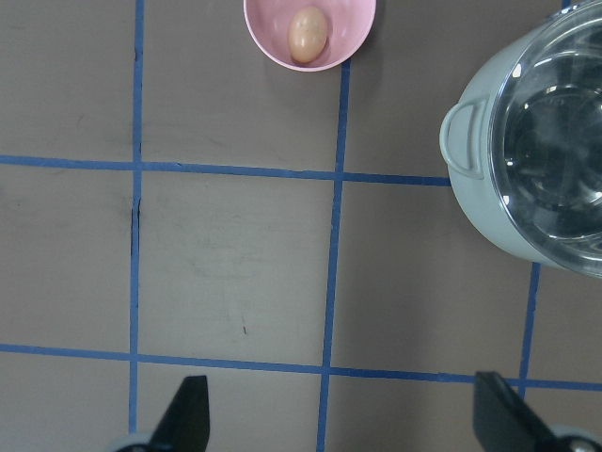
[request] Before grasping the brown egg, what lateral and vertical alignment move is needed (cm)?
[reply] left by 0.8cm and up by 23.7cm
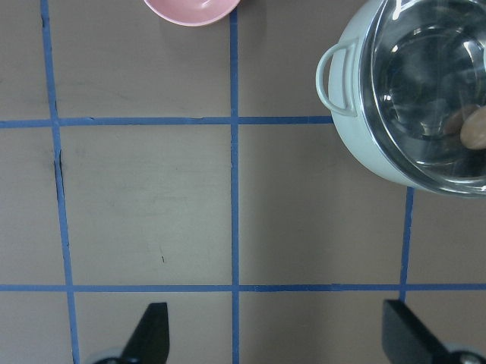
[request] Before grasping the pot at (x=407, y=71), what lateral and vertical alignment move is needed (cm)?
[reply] right by 17.8cm and up by 16.1cm
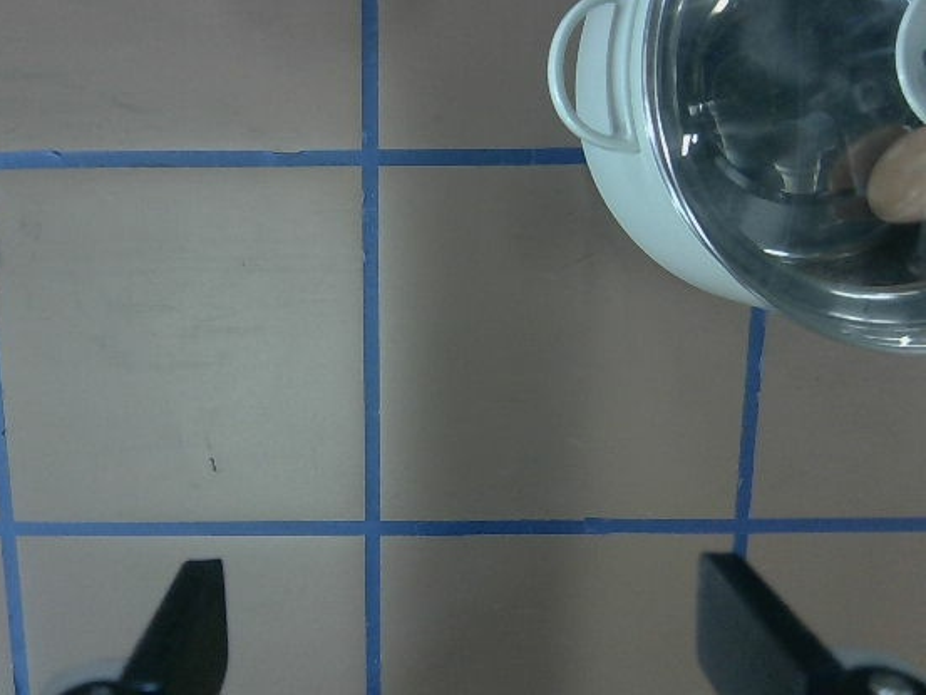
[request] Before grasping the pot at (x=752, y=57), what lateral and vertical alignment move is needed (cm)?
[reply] right by 17.9cm and up by 15.7cm
